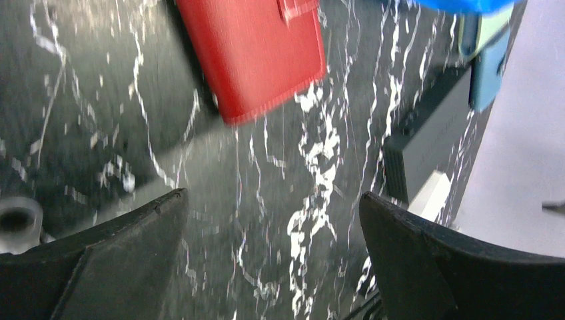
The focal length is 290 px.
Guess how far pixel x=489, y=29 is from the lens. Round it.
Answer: 36 centimetres from the camera.
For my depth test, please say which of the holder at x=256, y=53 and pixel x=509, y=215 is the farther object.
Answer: Pixel x=509, y=215, I'd say.
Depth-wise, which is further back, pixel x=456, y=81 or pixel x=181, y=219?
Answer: My answer is pixel x=456, y=81.
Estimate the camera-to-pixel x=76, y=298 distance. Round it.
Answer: It's roughly 7 centimetres from the lens.
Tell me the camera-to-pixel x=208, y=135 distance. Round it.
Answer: 17 centimetres from the camera.
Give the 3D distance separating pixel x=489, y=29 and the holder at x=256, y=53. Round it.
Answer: Close to 36 centimetres.
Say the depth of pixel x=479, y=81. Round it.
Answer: It's roughly 42 centimetres from the lens.
